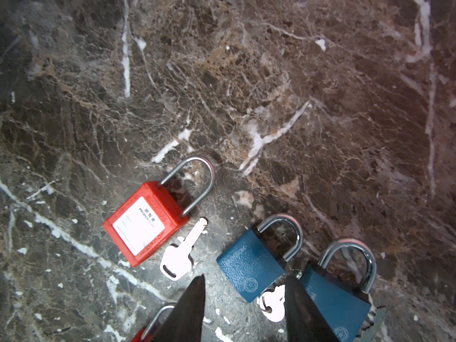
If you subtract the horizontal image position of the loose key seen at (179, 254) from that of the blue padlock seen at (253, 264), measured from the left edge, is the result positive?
yes

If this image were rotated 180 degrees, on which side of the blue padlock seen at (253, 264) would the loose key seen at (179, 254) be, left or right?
right

